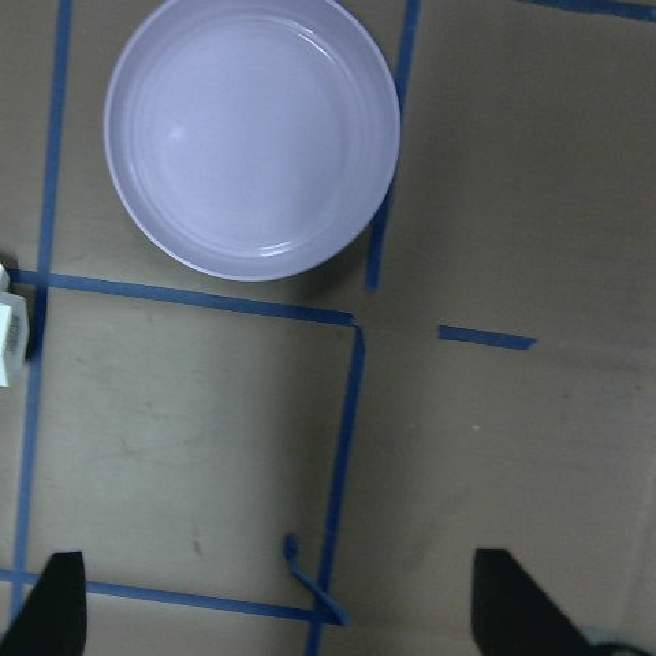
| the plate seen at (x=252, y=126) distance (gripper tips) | 35 cm |
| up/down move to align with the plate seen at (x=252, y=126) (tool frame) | up 17 cm |
